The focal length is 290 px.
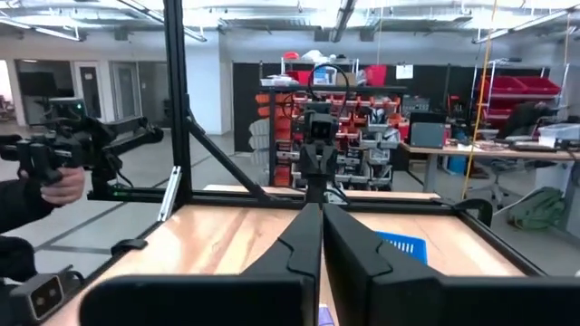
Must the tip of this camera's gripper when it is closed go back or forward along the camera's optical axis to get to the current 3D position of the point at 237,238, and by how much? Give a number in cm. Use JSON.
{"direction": "forward", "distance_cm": 50.1}

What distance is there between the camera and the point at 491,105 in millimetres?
3511

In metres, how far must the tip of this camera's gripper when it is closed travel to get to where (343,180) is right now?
2.174

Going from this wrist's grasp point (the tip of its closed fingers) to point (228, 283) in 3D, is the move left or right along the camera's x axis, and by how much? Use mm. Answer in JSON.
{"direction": "left", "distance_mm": 18}

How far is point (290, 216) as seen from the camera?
0.721 metres

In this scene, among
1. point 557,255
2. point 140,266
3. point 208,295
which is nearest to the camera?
point 208,295

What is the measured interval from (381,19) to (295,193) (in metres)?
3.988

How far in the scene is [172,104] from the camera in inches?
29.03

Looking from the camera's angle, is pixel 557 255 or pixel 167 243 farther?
pixel 557 255

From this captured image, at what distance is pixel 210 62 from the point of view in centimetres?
472.6

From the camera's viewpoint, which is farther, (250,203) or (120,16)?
(120,16)

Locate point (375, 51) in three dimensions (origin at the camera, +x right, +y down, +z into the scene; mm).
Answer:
(1255, -1695, 4349)

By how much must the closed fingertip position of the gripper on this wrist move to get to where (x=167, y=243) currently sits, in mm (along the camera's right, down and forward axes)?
(-259, 138, 477)

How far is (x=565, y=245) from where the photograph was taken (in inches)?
83.45

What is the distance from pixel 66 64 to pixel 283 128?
4.125 m

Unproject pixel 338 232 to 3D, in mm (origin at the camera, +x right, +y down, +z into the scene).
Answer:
(13, 18, 81)

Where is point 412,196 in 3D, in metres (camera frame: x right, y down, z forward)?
(0.346, 0.091, 0.833)

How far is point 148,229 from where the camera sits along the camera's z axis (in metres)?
0.642

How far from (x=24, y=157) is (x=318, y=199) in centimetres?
65.8

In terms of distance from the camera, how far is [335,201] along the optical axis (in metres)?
0.775

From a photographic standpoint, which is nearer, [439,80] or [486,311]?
[486,311]

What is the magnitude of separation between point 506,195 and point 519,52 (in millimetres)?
2234

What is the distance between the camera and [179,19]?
0.698 metres

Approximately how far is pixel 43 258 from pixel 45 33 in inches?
164.19

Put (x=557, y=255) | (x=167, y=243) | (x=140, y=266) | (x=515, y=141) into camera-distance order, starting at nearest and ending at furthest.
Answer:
(x=140, y=266), (x=167, y=243), (x=557, y=255), (x=515, y=141)

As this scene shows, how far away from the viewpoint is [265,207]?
778mm

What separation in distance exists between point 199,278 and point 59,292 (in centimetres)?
50.9
